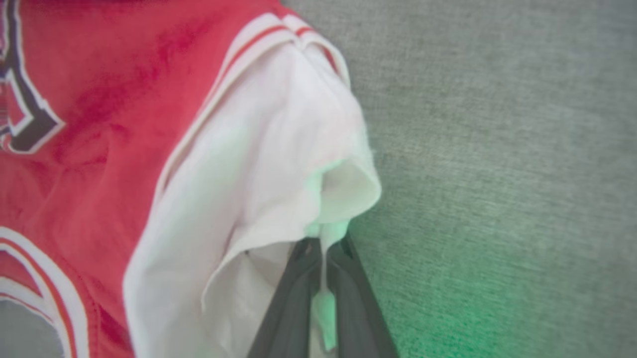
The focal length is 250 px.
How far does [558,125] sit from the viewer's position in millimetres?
73

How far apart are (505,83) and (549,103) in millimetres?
14

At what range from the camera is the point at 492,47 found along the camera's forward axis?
0.08 meters

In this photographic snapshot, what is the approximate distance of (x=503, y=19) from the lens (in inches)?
3.06

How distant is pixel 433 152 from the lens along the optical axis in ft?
0.27

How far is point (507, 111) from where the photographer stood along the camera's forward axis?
0.247ft

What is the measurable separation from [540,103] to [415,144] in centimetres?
3.9

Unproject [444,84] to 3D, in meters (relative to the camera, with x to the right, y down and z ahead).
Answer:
(0.042, -0.031, 0.080)

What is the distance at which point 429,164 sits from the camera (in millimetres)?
81

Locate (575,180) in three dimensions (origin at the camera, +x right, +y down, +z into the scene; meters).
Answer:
(0.079, 0.001, 0.072)

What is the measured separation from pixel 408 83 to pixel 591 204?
0.224 ft

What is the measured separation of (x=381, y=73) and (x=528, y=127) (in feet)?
0.16

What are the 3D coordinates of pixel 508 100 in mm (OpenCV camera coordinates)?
(60, -25, 75)

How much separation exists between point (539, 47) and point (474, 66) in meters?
0.02

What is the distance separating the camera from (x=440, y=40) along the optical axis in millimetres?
81

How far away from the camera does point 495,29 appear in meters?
0.08

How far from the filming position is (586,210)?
7.2 centimetres

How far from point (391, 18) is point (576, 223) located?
8.9cm
